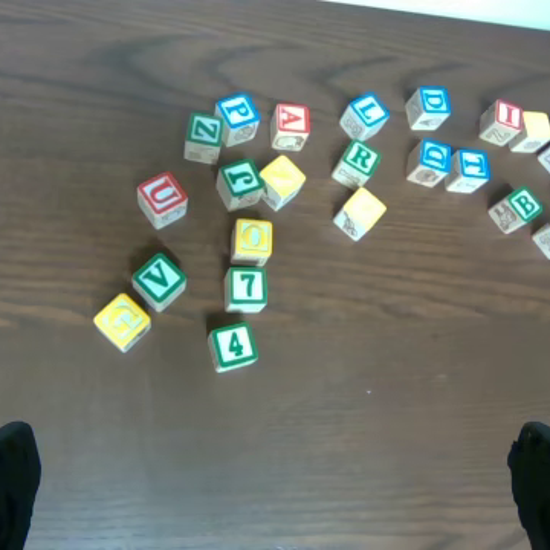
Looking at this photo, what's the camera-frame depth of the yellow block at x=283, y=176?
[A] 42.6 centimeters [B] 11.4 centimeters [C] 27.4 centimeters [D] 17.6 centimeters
[A]
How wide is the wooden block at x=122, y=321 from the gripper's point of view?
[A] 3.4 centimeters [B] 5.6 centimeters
[A]
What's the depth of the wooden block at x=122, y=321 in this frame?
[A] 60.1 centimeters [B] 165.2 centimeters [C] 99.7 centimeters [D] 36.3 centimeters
[D]
